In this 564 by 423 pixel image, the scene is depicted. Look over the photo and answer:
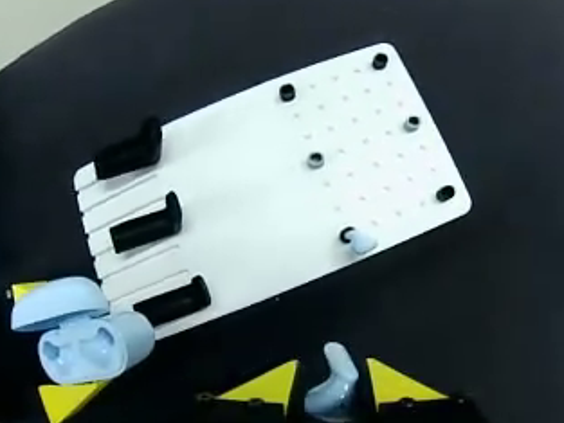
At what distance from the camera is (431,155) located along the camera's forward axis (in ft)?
0.909

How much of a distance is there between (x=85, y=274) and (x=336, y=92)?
0.256 meters

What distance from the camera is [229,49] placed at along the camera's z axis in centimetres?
31.3

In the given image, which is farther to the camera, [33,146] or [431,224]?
[33,146]

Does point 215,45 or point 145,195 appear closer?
point 145,195

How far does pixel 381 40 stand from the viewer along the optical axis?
0.302 meters

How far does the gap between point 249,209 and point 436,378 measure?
0.625 ft

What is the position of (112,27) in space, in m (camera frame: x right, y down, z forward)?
(-0.182, -0.189, 0.336)

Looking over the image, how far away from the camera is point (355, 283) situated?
268 millimetres

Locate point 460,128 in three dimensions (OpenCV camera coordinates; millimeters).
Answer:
(143, -69, 281)

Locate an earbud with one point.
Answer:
(332, 387)

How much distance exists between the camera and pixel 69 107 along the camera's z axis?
1.061 feet

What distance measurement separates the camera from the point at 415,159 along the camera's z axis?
0.911 feet

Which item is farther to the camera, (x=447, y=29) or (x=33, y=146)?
(x=33, y=146)

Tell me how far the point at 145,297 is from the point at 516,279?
0.958 ft

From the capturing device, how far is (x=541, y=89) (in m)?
0.281

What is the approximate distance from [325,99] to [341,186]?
7.2 centimetres

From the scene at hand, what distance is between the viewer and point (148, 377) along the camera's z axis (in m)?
0.272
